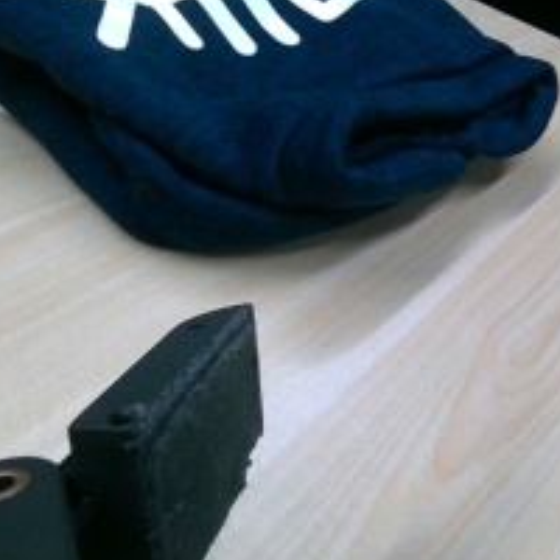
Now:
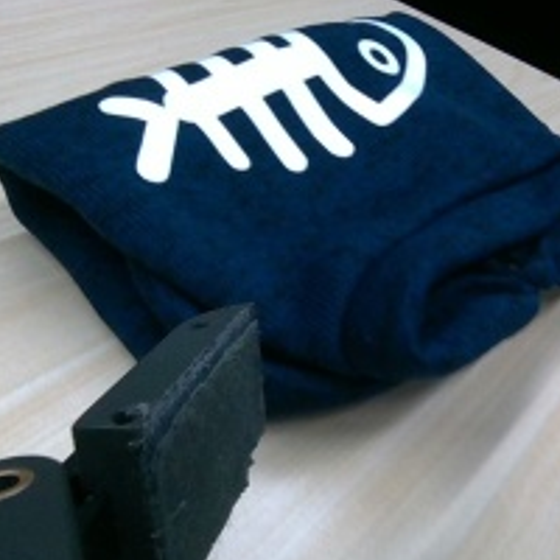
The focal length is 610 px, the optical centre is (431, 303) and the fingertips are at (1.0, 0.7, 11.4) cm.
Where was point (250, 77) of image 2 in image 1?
out of view
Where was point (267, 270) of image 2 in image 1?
[215, 119]
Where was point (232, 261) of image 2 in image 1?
[184, 110]
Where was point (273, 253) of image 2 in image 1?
[221, 107]
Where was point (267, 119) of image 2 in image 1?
[218, 7]
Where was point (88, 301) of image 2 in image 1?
[57, 163]
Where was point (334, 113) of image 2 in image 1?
[281, 8]
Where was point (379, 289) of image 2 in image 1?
[312, 125]
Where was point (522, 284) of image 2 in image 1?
[450, 148]
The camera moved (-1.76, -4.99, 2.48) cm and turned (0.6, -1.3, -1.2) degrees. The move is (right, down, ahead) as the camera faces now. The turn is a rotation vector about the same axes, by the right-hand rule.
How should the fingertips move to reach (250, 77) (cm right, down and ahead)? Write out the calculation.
In image 1: out of view, so can't triangulate
Depth ≈ 22.1 cm
Right of the camera = (x - centre x) × depth / focal length = (250 - 431) × 22.1 / 610 = -6.6 cm
Down from the camera = (y - centre y) × depth / focal length = (77 - 303) × 22.1 / 610 = -8.2 cm
Offset = (right, down, depth) - fingertips = (-6.6, -8.2, 22.1) - (1.0, 0.7, 11.4) = (-7.6, -8.9, 10.7) cm
If I closed now, would that point be between the fingertips? no
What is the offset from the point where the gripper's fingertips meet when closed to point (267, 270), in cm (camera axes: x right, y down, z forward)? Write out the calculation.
In image 1: (215, 119)
Lens distortion: small
With the camera's turn undone = (215, 119) rotated by (-0.6, 1.3, 1.2) degrees = (235, 123)
Disparity in y = 123 - 270 = -147 px
Pixels from centre = 123 - 303 = -180 px
Depth = (focal length × move down - pixels from centre × move ahead) / disparity = (610 × (-4.99) - (-180) × 2.48) / (-147) = (-3043.9 - (-446.4)) / (-147) = -2597.5 / (-147) = 17.7 cm
Right of the camera = (x - centre x) × depth / focal length = (267 - 431) × 17.7 / 610 = -4.8 cm
Down from the camera = (y - centre y) × depth / focal length = (270 - 303) × 17.7 / 610 = -1.0 cm
Offset = (right, down, depth) - fingertips = (-4.8, -1.0, 17.7) - (1.0, 0.7, 11.4) = (-5.8, -1.7, 6.3) cm
If I closed now, would that point be between the fingertips? no
